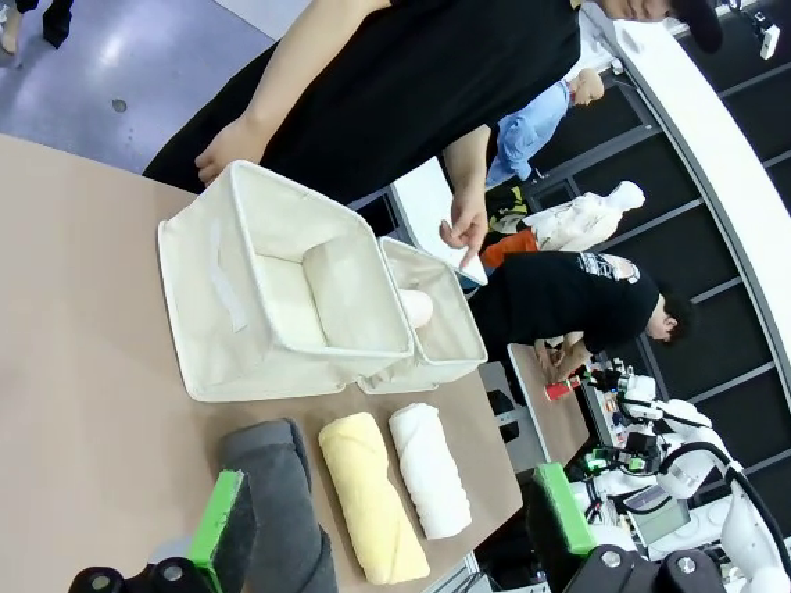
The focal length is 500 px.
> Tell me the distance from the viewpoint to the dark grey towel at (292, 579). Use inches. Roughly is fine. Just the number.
16
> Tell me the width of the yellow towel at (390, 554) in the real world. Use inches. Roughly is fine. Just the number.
3
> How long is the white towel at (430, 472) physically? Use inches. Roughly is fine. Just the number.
8
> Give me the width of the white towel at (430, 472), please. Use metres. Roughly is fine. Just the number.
0.08
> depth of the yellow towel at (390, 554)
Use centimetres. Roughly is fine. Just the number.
56
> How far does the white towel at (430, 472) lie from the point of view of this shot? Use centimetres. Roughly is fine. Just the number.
74
